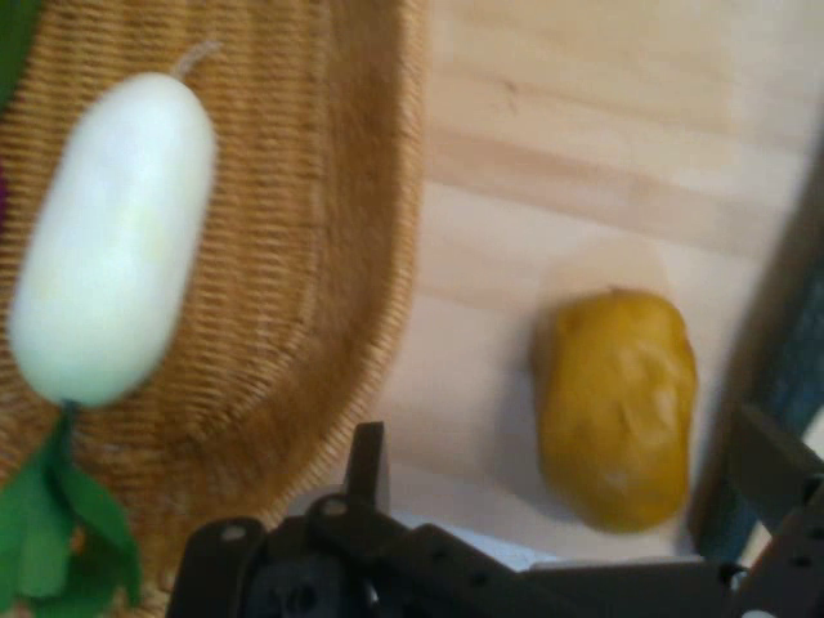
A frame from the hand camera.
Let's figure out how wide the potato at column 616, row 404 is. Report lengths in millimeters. roughly 55mm
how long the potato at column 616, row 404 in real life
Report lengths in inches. It comes to about 3.5in.
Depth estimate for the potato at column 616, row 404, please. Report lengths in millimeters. 274mm from the camera.
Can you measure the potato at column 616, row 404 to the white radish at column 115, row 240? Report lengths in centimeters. It's about 18.4cm.
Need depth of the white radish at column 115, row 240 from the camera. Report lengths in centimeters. Maybe 27.4cm.
